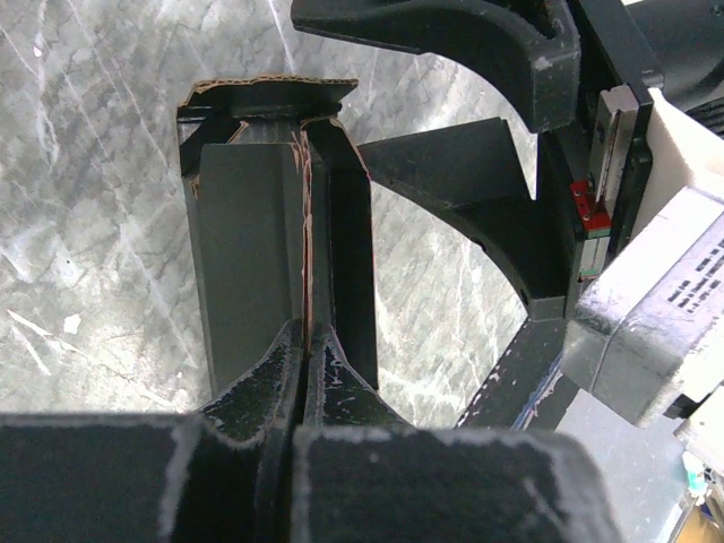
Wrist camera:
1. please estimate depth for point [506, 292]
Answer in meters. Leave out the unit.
0.362
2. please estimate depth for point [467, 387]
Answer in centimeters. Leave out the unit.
36.0
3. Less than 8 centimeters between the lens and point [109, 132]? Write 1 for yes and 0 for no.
0
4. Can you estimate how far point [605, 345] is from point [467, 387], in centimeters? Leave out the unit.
26.8
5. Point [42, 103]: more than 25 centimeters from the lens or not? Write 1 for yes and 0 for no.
0
